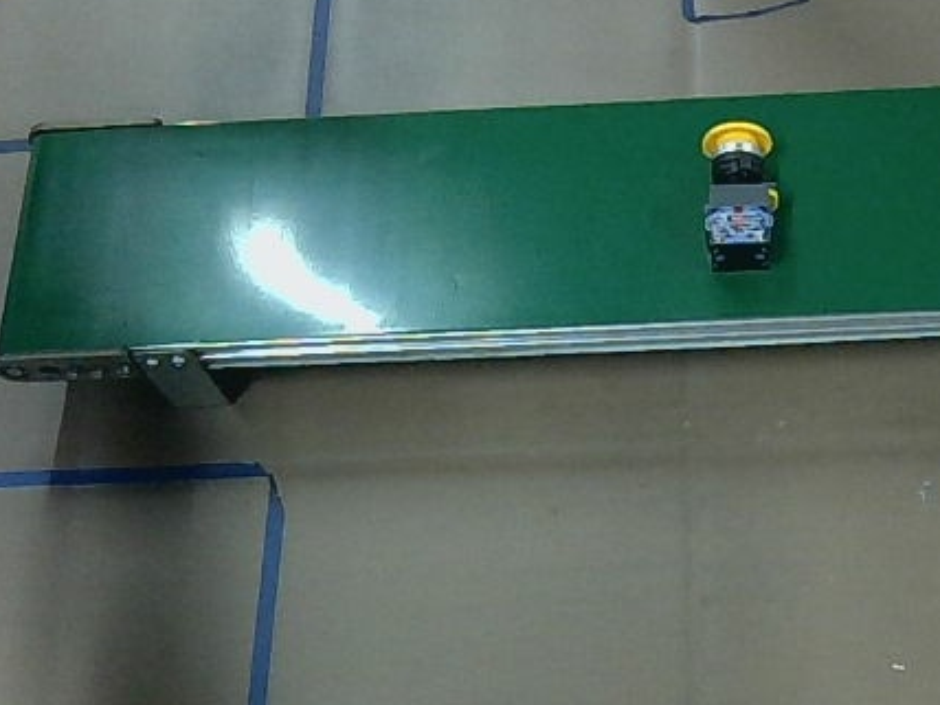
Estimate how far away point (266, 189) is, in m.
0.898
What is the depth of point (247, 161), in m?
0.904
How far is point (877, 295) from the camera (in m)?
0.838
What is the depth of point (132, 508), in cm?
89.2
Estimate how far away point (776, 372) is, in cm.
90.6
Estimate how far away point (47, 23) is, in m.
1.044
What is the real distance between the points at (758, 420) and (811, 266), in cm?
9.6
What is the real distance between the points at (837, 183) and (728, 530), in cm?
20.7
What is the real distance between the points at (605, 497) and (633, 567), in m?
0.045
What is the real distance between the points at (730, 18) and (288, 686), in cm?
51.6
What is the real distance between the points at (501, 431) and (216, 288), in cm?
18.0
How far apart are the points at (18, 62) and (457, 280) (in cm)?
39.9
